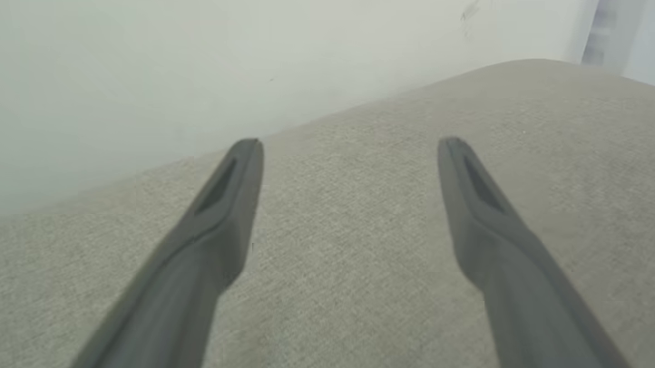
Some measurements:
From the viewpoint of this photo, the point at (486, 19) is 27.8 in away.
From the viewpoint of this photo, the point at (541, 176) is 11.2 in away.
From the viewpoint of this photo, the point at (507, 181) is 11.0 in away.
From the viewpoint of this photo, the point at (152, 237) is 9.6 in away.
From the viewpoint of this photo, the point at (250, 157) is 3.7 in away.
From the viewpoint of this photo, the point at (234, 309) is 7.9 in away.
